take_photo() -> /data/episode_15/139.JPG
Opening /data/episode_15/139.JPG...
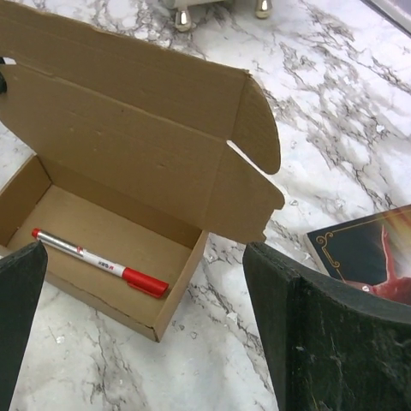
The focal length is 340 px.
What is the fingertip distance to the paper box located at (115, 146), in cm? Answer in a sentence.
The distance separating the paper box located at (115, 146) from the fingertips is 12.9 cm.

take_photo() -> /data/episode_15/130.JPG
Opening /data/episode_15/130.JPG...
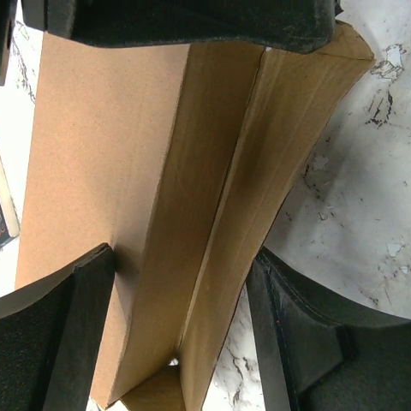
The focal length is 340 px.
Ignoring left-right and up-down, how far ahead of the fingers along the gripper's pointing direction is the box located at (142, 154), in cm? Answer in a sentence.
Counting only the direction the gripper points, the box located at (142, 154) is ahead of the jaw tips by 1.6 cm.

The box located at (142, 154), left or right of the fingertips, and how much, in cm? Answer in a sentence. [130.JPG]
To be in line with the box located at (142, 154), the fingertips should slide 1.3 cm left.

